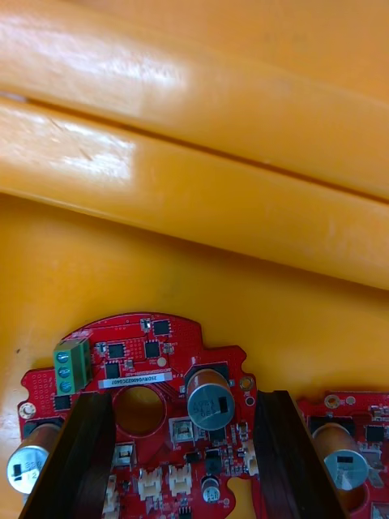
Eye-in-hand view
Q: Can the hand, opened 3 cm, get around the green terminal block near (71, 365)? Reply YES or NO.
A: YES
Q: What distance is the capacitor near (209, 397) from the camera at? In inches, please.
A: roughly 4.2 in
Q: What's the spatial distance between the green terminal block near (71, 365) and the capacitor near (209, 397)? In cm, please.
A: roughly 4.8 cm
